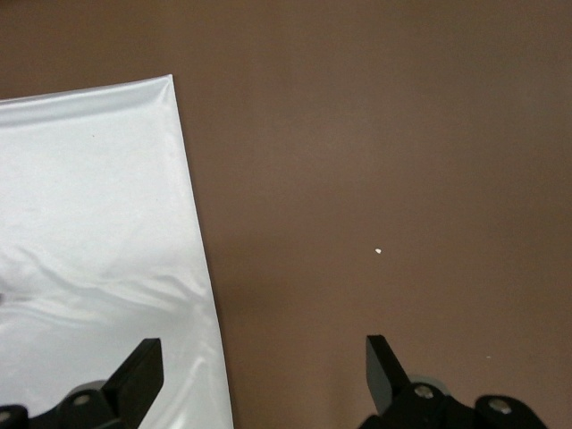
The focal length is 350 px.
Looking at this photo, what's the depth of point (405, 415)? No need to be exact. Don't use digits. ten centimetres
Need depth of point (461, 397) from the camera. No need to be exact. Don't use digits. sixty-five centimetres
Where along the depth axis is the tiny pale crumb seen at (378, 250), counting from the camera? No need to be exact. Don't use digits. sixty-two centimetres
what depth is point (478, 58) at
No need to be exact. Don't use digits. sixty centimetres
